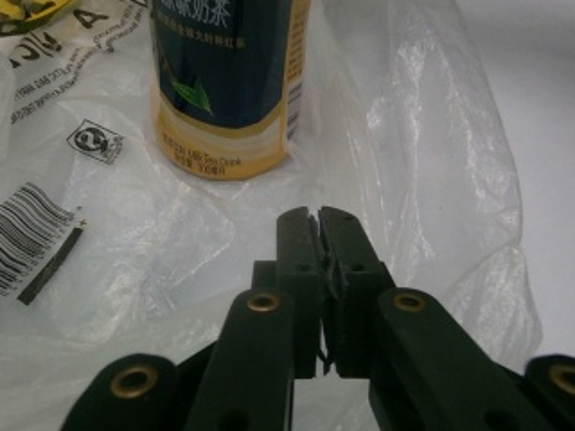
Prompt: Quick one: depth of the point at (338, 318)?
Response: 81mm.

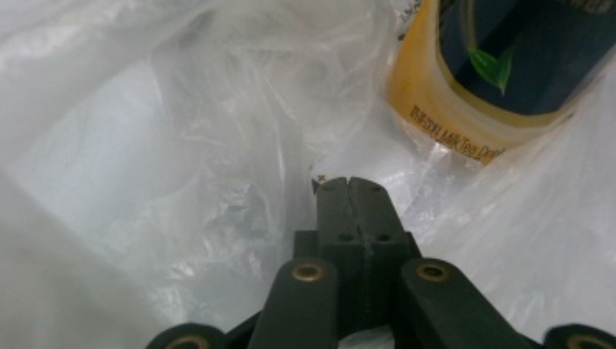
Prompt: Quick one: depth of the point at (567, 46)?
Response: 89mm.

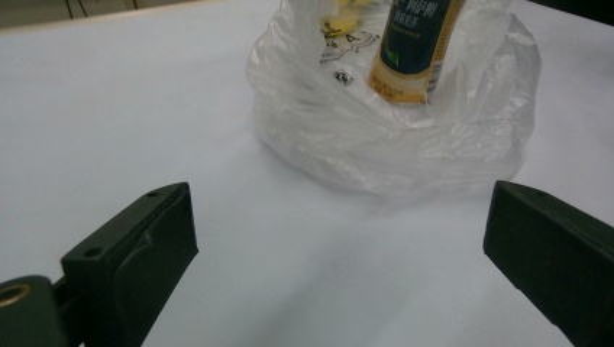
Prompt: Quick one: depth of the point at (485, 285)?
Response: 167mm.

